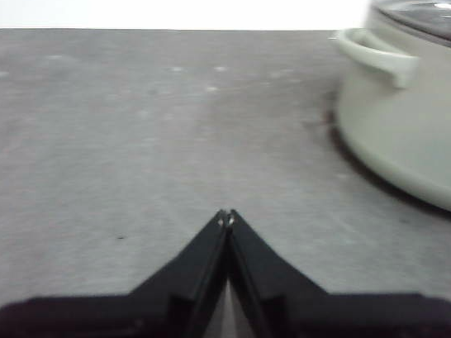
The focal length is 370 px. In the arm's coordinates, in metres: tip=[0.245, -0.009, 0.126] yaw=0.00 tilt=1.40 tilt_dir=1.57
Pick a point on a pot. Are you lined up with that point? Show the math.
Pot: pixel (419, 130)
Spot straight below the gripper: below the picture
Offset right in the picture ≈ 0.141 m
Offset up in the picture ≈ 0.155 m
Picture right, in the arm's axes = (cos(yaw), sin(yaw)) = (cos(0.00), sin(0.00)) = (1.000, 0.000)
Picture up, in the arm's axes = (-sin(yaw), cos(yaw)) = (0.000, 1.000)
Move = offset right · picture right + offset up · picture up = 0.141 · (1.000, 0.000) + 0.155 · (0.000, 1.000) = (0.141, 0.155) m
Goal = tip + move = (0.245, -0.009) + (0.141, 0.155) = (0.386, 0.146) m
Distance to move = √(0.141² + 0.155²) = 0.210 m
Lined up (within 0.02 m)? 0.210 ≥ 0.02, so no
